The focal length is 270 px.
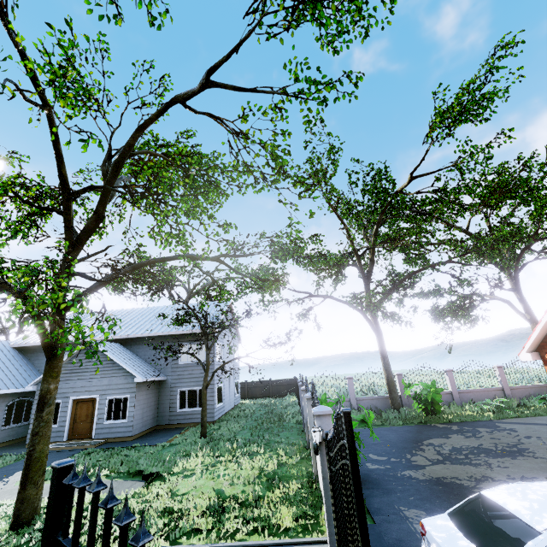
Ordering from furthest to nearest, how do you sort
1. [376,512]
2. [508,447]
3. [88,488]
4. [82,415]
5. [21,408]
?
[21,408] > [82,415] > [508,447] > [376,512] > [88,488]

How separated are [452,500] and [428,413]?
999 centimetres

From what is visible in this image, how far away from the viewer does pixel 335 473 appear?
4906mm

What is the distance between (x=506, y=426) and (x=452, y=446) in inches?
183

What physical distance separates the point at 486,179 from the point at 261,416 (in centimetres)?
2165

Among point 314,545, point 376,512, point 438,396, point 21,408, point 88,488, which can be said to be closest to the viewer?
point 88,488

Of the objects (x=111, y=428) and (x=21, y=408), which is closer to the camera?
(x=111, y=428)

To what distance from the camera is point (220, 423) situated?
1736 centimetres

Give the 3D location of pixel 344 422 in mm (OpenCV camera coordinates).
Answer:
(871, 1843, 3379)

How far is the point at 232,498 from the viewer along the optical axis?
25.2ft

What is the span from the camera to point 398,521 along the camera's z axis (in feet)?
20.4

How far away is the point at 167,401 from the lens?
18359 millimetres

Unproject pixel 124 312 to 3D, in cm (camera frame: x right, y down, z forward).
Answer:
(-1351, 352, 2478)

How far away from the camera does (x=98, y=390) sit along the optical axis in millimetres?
15969

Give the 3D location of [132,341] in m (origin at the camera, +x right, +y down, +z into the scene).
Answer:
(-10.23, 4.91, 19.78)

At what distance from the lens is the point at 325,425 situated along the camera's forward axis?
5934mm

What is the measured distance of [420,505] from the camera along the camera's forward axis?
683 centimetres

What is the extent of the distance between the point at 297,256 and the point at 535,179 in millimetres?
18318

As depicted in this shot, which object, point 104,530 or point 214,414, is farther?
point 214,414

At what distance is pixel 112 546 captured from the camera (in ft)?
19.7

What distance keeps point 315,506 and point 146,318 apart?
766 inches

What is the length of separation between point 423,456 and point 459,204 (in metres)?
13.0

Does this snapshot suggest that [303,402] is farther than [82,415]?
No
